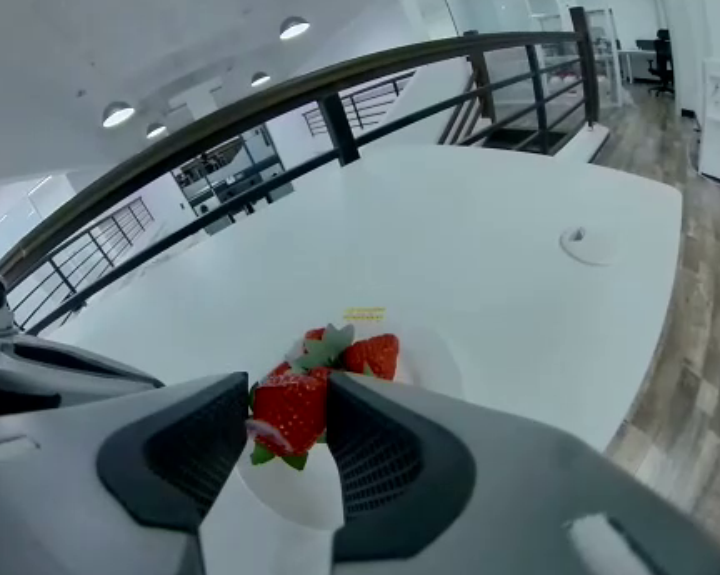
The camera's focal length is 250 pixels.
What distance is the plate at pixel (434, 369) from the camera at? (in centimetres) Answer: 16.9 centimetres
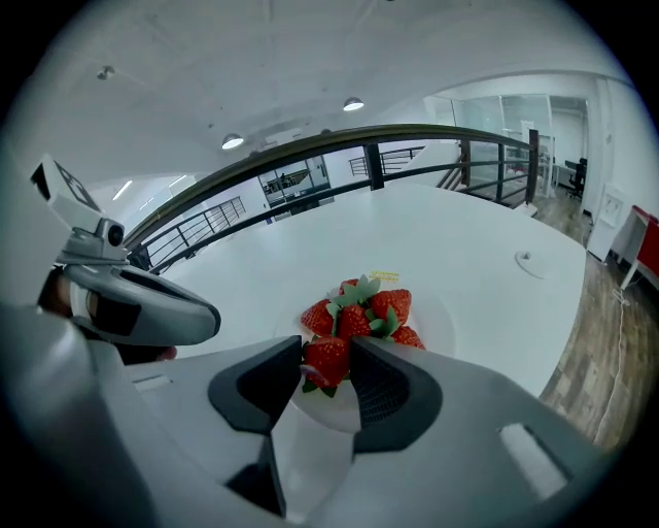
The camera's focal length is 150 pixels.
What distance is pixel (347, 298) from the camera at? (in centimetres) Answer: 12.3 centimetres
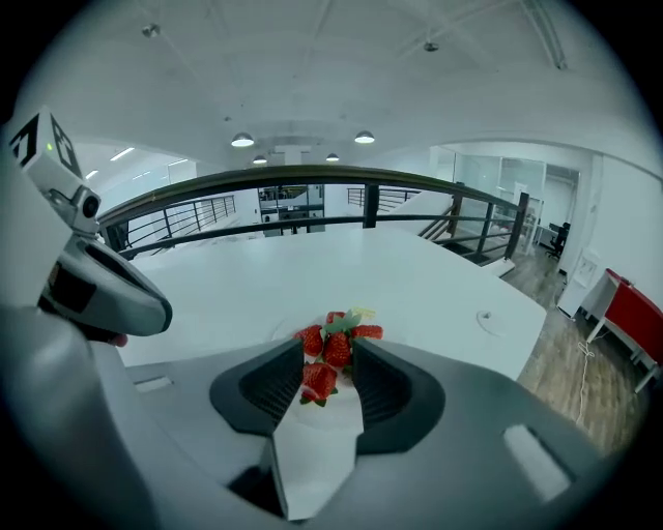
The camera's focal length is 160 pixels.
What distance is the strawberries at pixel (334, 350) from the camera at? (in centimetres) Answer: 13.2 centimetres
